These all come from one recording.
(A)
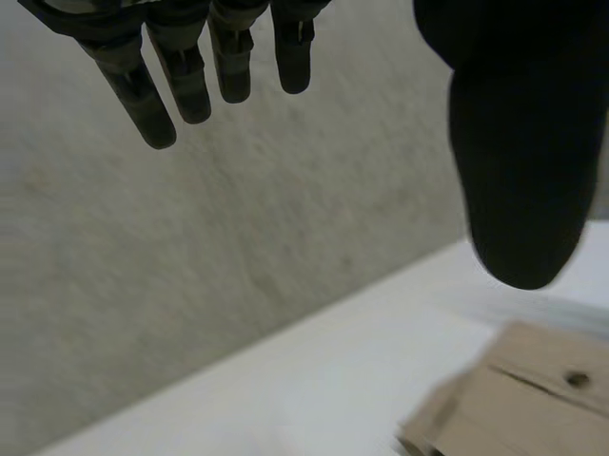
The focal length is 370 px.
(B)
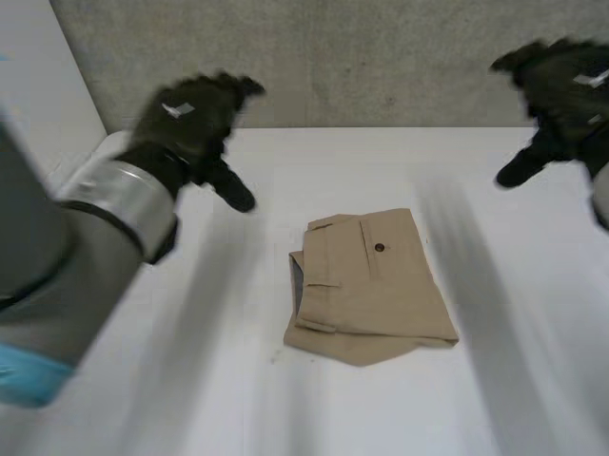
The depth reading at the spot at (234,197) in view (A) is 0.69 m.
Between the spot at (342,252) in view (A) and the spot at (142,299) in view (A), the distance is 0.39 m.
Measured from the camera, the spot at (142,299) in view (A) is 0.64 m away.
